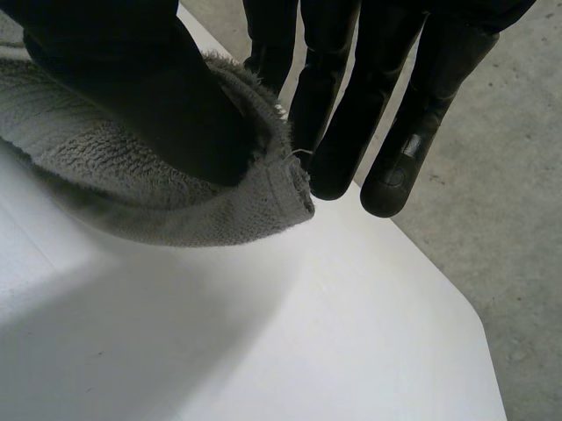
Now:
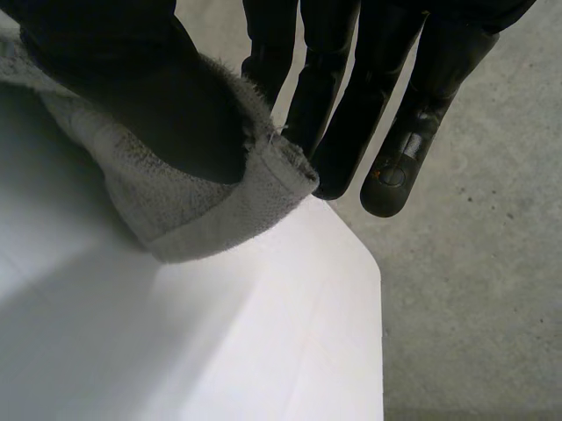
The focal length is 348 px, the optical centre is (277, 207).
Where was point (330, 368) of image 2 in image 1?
out of view
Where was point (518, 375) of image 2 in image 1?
out of view
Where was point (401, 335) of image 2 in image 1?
[509, 395]
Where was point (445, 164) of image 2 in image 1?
[559, 200]
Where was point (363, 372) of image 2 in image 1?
out of view
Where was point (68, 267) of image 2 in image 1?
[195, 370]
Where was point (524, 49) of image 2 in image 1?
out of view
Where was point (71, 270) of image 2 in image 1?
[199, 373]
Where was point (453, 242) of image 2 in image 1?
out of view
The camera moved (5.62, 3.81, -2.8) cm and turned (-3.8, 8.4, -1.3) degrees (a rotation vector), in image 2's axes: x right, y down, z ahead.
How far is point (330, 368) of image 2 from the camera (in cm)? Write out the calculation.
In image 1: out of view, so can't triangulate
Depth ≈ 35.2 cm
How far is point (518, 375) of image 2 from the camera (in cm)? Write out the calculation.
In image 1: out of view, so can't triangulate
Depth ≈ 70.7 cm
